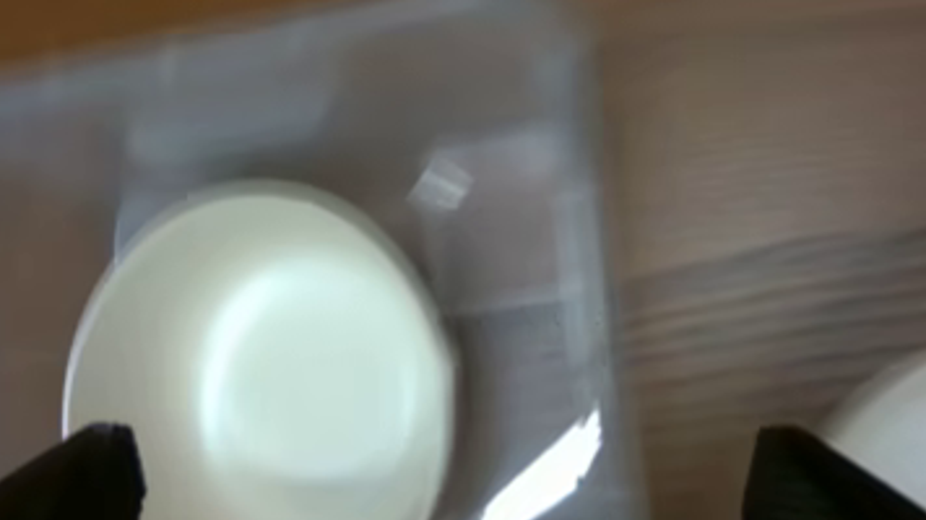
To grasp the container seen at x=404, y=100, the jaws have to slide left.
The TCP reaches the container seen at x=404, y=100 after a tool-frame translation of 12 mm to the left, 48 mm down and 254 mm forward.
